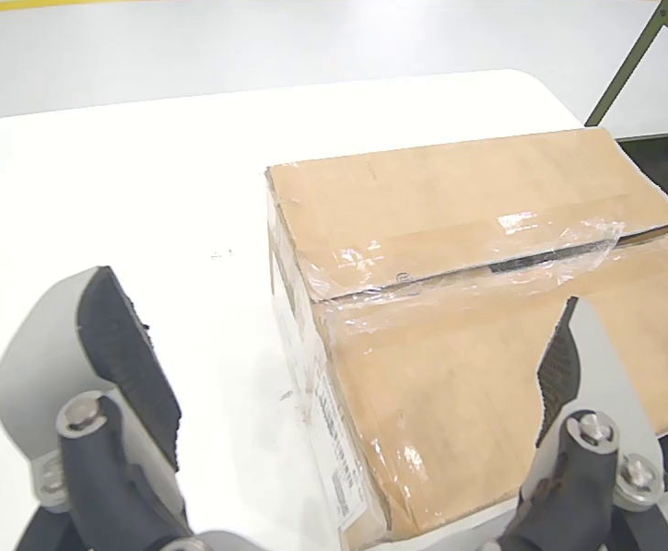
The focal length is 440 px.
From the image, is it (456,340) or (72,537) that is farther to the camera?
(456,340)

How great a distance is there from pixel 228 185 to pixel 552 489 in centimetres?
49.8

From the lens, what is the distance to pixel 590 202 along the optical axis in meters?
0.307

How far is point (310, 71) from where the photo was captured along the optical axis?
5.957ft

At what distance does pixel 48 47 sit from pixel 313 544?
2064mm

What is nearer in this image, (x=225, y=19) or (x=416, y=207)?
(x=416, y=207)

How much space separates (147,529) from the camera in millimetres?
67

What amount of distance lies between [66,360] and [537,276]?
254mm

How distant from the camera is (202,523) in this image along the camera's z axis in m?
0.321

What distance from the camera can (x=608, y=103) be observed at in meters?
0.812

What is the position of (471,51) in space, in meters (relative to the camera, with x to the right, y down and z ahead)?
(0.662, -1.083, 2.088)

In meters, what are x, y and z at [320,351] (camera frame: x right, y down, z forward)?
(-0.007, 0.041, 0.239)

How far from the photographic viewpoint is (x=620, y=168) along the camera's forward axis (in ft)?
1.089

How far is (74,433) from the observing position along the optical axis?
0.077m

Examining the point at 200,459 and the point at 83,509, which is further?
the point at 200,459

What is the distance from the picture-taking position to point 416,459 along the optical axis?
0.202 metres

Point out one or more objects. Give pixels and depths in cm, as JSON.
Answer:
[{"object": "box", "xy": [513, 305], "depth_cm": 25.3}]

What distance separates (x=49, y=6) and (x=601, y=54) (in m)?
2.670
